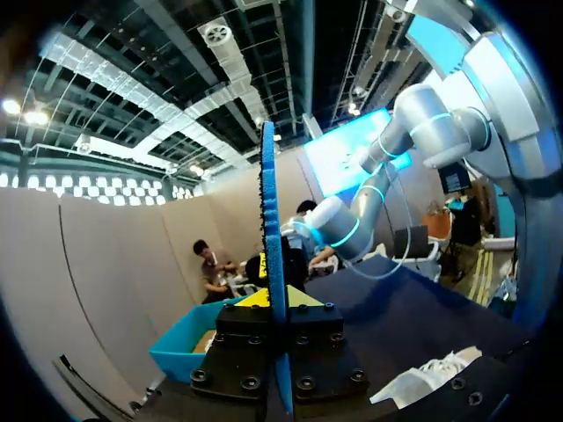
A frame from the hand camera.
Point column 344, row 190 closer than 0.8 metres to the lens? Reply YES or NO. NO
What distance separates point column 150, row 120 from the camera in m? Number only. 3.57
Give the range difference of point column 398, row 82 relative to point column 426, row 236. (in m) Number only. 2.55
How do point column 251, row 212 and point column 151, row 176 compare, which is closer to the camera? point column 251, row 212
